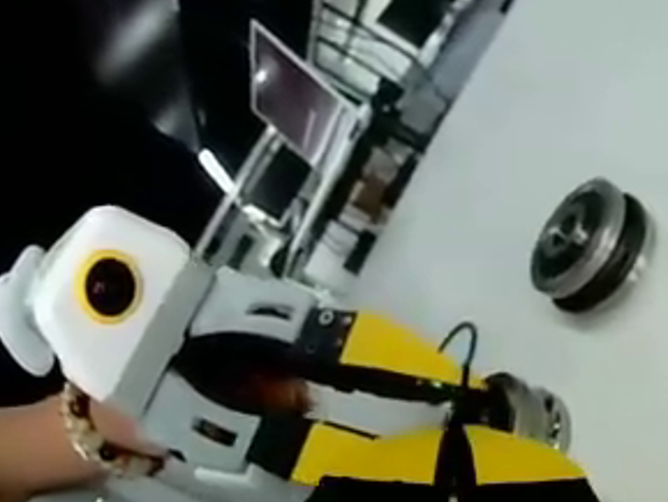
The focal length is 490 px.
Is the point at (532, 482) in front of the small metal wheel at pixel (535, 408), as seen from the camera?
yes
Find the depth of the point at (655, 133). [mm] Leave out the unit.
149
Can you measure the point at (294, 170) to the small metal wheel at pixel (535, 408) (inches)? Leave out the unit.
148.3
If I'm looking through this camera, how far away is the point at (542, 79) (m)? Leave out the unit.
0.333
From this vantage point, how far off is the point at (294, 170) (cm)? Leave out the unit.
381.0
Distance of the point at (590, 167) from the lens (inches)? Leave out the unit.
7.4
